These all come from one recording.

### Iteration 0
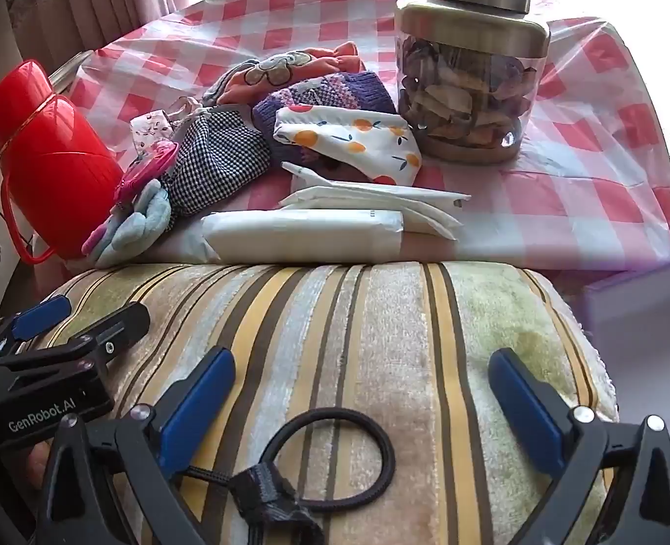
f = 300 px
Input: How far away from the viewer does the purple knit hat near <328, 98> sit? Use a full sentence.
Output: From the viewpoint of this photo, the purple knit hat near <328, 98> is 240 mm away.

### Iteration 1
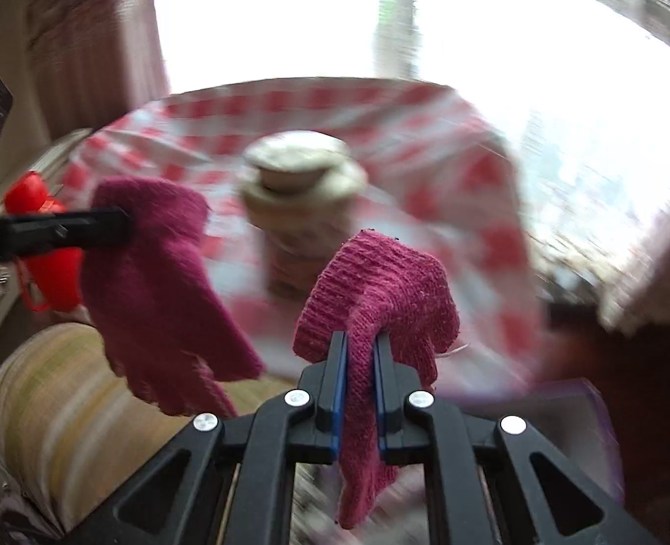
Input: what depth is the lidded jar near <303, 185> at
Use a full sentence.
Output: From the lens, the lidded jar near <303, 185> is about 277 mm away.
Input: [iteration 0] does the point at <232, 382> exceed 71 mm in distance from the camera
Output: yes
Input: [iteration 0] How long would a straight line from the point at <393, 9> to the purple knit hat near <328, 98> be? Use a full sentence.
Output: The segment joining the point at <393, 9> and the purple knit hat near <328, 98> has a length of 411 mm.
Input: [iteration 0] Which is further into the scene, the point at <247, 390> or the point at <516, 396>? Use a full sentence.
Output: Given the point at <247, 390> and the point at <516, 396>, the farther one from the lens is the point at <247, 390>.
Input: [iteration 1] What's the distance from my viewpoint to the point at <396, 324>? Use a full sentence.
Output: The point at <396, 324> lies at roughly 117 mm from the camera.
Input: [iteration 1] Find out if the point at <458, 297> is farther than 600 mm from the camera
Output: no
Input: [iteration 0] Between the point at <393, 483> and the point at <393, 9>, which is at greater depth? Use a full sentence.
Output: Comparing the point at <393, 483> with the point at <393, 9>, the object at greater depth is the point at <393, 9>.
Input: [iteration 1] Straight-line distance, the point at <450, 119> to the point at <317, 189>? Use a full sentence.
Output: The point at <450, 119> and the point at <317, 189> are 345 mm apart.
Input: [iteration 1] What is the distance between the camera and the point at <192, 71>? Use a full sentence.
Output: Looking through the camera, the point at <192, 71> is about 673 mm away.
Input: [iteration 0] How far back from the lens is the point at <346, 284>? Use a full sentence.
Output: As far as I can tell, the point at <346, 284> is 152 mm from the camera.
